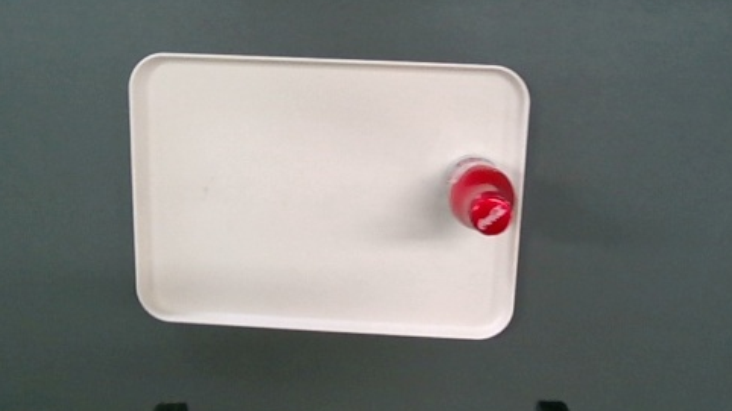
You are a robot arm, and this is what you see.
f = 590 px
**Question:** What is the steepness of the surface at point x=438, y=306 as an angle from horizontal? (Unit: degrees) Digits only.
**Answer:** 0

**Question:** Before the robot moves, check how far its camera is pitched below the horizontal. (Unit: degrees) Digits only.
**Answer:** 80

